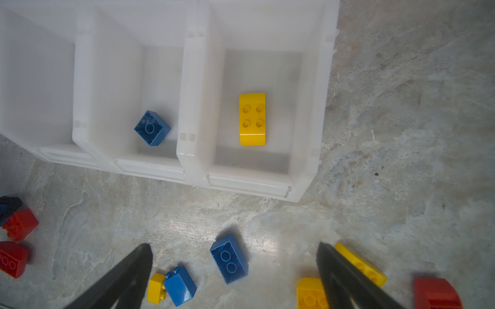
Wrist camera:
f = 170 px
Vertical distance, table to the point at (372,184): 0.0 centimeters
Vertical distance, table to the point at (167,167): 4.5 centimeters
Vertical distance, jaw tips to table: 14.5 centimeters
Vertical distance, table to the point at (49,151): 4.6 centimeters
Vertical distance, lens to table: 23.5 centimeters
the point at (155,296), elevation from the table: 1.6 centimeters
